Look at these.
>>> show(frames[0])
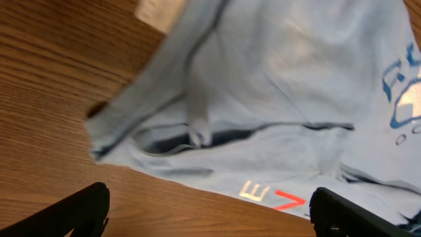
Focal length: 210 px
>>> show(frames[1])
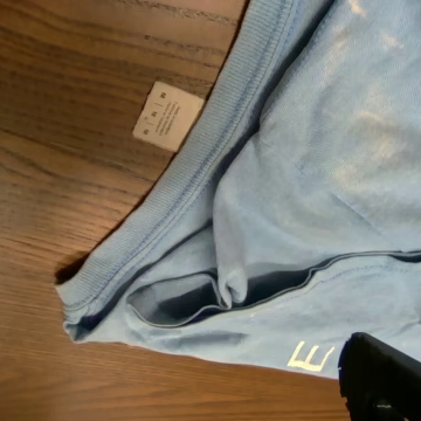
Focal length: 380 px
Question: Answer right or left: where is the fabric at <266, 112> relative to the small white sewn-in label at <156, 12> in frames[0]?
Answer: Right.

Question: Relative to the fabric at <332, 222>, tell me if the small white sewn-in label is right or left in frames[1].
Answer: Left.

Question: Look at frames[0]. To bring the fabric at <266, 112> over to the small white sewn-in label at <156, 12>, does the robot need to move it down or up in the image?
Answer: Up.

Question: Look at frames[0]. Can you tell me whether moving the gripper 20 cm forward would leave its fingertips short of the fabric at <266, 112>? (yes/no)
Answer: No.

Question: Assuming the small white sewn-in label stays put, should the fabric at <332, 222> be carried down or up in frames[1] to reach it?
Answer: Up.

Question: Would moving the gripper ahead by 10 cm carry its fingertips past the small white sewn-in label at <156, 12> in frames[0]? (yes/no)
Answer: Yes.

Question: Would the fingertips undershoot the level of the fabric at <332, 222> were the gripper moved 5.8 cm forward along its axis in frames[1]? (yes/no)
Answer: Yes.

